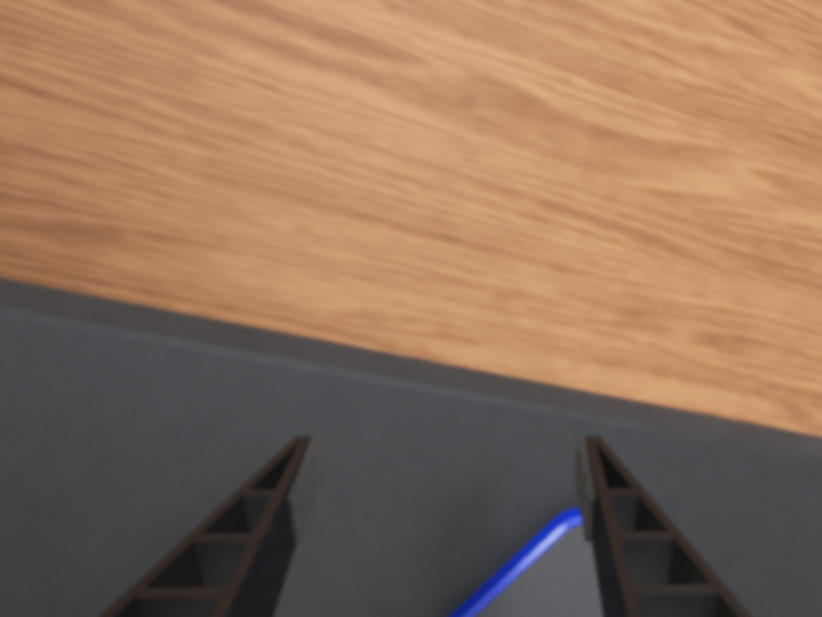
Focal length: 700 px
Is the closest approach of the TCP's axis to pixel [328, 562] within 3 centimetres? True or false?
false
how far sideways is pixel [41, 371] from the tool tip
In cm, please. Answer in a sentence.
The side-to-side move that centers the gripper on pixel [41, 371] is 10.7 centimetres left.
Looking at the wrist feed, should the fingers be moved up or down to point at pixel [7, 476]? Answer in a sentence.
For the jaws to point directly at pixel [7, 476], the camera frame direction is down.
Report the distance pixel [7, 476] lies ahead of the fingertips along the gripper's heading. In cm, please. Answer in a sentence.
For the fingertips to be even with pixel [7, 476], the arm must advance 1.6 centimetres.
What is the vertical displacement of pixel [41, 371] from the gripper axis in the gripper frame? In cm, please. Answer in a sentence.
In the end effector frame, the vertical misalignment between the approach axis and pixel [41, 371] is 1.2 centimetres up.
how far ahead along the gripper direction is pixel [328, 562]
In cm, please. Answer in a sentence.
The approach-axis offset between the TCP and pixel [328, 562] is 2.8 centimetres.
